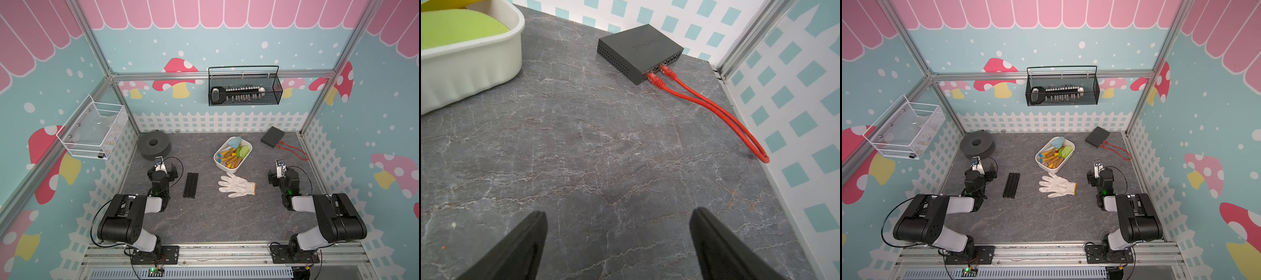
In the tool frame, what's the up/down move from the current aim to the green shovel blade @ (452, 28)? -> Up: 9.1 centimeters.
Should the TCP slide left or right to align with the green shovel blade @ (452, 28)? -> Left.
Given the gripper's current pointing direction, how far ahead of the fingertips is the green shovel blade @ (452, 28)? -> 13.9 centimeters.
